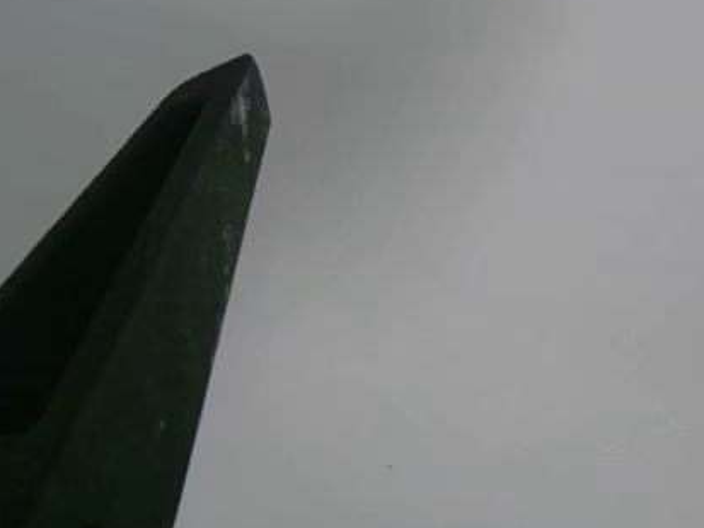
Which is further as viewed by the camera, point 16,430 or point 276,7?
point 276,7

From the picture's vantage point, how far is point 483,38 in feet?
0.884

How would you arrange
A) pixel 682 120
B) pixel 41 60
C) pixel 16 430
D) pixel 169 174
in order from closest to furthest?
pixel 16 430
pixel 169 174
pixel 682 120
pixel 41 60

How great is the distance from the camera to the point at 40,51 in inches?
11.15

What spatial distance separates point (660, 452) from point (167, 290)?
0.625 ft

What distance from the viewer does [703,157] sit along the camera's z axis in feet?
0.858

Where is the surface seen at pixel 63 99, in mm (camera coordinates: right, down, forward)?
(-67, -40, 282)

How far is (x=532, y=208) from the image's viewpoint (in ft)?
0.875

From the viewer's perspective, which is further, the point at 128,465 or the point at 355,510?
the point at 355,510

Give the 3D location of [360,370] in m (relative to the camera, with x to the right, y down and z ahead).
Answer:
(0.003, 0.025, 0.271)

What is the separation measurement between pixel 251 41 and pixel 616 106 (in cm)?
9.1

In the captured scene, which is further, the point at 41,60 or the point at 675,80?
the point at 41,60

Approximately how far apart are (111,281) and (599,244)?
188mm

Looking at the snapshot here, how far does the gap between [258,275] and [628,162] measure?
9.3 cm

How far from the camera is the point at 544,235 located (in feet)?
0.873

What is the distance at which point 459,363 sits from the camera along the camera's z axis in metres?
0.268

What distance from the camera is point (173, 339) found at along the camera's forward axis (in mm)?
99

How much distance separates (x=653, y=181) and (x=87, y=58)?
14.1cm

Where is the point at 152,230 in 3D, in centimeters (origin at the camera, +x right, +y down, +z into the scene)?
(-1.6, -0.3, 9.7)

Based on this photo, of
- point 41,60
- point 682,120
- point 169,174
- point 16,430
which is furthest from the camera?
point 41,60

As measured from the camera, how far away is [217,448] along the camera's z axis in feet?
0.901

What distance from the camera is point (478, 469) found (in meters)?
0.267

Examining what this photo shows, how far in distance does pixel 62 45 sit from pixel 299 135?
0.061 metres
